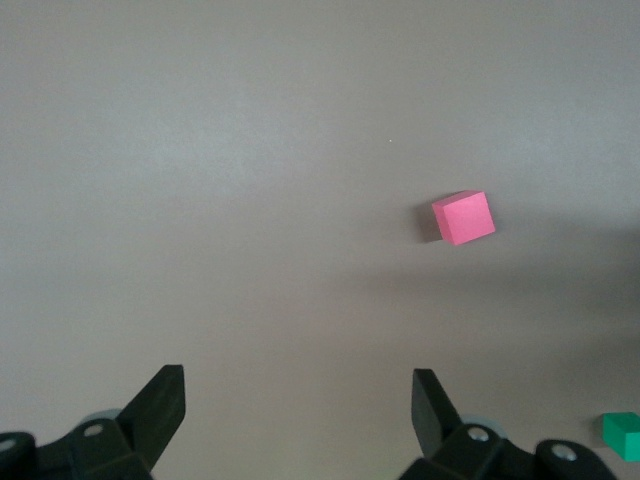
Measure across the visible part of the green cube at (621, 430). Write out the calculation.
Real size ≈ 6.5 cm
Endpoints: (621, 413), (621, 456)
Apparent size = 456 − 413 = 43 px
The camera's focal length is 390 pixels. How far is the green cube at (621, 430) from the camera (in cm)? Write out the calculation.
Distance = focal length × real size / apparent size = 390 × 6.5 / 43 = 59.0 cm
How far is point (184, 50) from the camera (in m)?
0.568
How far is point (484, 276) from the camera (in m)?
0.610
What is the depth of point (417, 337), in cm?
63.1
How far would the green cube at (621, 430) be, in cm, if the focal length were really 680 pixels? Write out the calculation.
Distance = focal length × real size / apparent size = 680 × 6.5 / 43 = 102.8 cm
